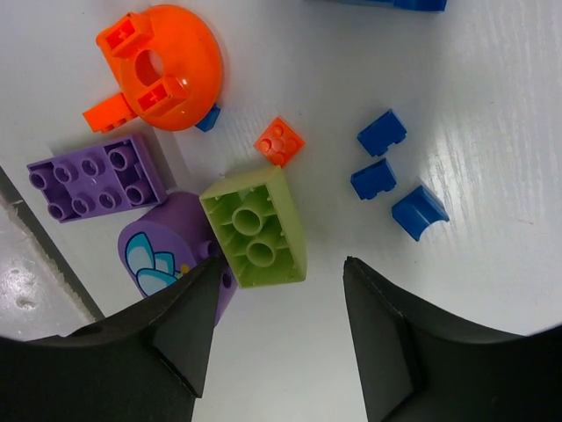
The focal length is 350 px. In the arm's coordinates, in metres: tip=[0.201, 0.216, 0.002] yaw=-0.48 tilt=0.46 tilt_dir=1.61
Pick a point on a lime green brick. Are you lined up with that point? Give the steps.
Lime green brick: at (248, 207)
Going straight down, the gripper lands at: (281, 265)
Offset right in the picture ≈ -0.013 m
Offset up in the picture ≈ 0.026 m
Picture right, in the arm's axes = (cos(yaw), sin(yaw)) = (cos(-0.48), sin(-0.48)) = (0.887, -0.462)
Picture up, in the arm's axes = (-sin(yaw), cos(yaw)) = (0.462, 0.887)
Move = offset right × picture right + offset up × picture up = -0.013 × (0.887, -0.462) + 0.026 × (0.462, 0.887) = (0.000, 0.029) m
Target = tip + move = (0.201, 0.216) + (0.000, 0.029) = (0.201, 0.245) m
Length of the move = √(0.000² + 0.029²) = 0.029 m
Lined up (within 0.02 m)? 0.029 ≥ 0.02, so no
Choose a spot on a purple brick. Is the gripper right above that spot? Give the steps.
Purple brick: at (110, 178)
Going straight down, the gripper lands at: (281, 265)
Offset right in the picture ≈ -0.078 m
Offset up in the picture ≈ 0.033 m
Picture right, in the arm's axes = (cos(yaw), sin(yaw)) = (cos(-0.48), sin(-0.48)) = (0.887, -0.462)
Picture up, in the arm's axes = (-sin(yaw), cos(yaw)) = (0.462, 0.887)
Move = offset right × picture right + offset up × picture up = -0.078 × (0.887, -0.462) + 0.033 × (0.462, 0.887) = (-0.054, 0.065) m
Target = tip + move = (0.201, 0.216) + (-0.054, 0.065) = (0.147, 0.281) m
Length of the move = √((-0.054)² + 0.065²) = 0.085 m
Lined up (within 0.02 m)? 0.085 ≥ 0.02, so no
